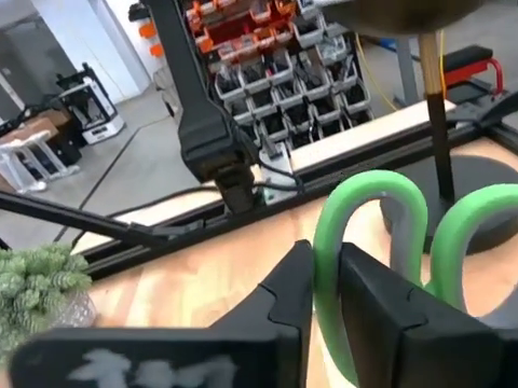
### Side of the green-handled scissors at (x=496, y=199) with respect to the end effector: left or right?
Right.

